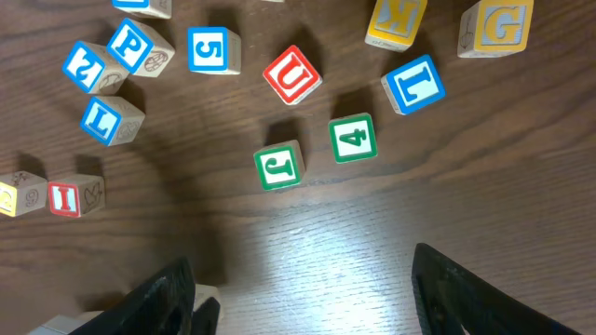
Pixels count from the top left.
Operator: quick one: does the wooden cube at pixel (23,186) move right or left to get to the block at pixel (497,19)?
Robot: Right
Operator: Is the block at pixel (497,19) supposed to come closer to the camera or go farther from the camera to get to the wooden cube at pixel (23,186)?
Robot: Farther
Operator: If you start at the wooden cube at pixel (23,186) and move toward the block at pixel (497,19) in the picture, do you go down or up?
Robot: Up
